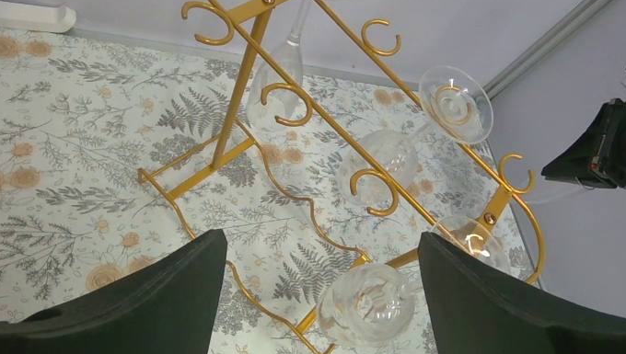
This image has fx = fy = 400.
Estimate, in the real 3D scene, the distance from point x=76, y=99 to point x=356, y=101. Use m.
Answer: roughly 0.459 m
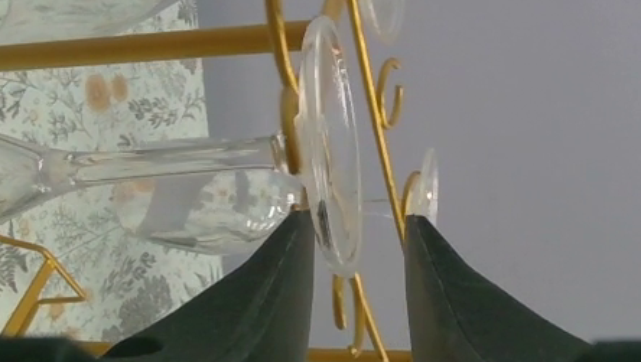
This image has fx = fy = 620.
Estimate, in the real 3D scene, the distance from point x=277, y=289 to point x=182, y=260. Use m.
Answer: roughly 0.719 m
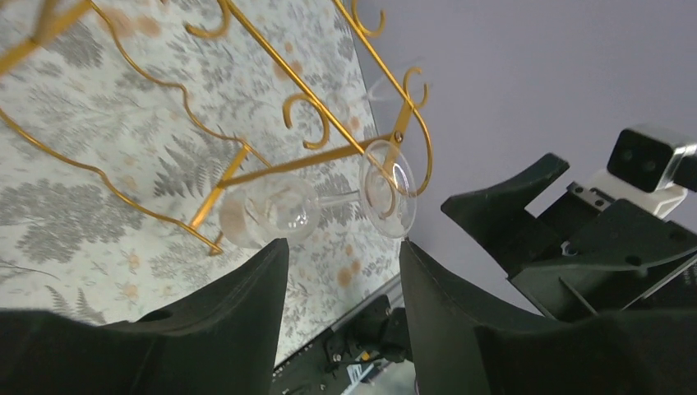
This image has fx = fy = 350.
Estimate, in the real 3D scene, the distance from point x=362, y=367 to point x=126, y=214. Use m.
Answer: roughly 0.505 m
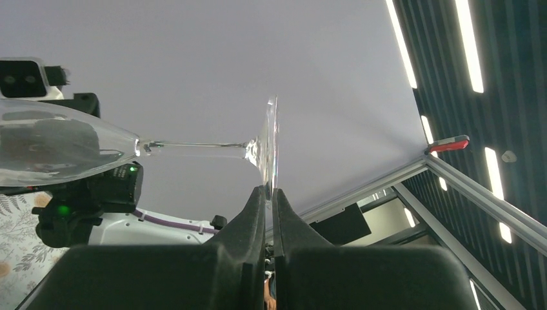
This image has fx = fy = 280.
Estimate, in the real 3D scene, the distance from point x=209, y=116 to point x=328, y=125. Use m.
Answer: roughly 0.309 m
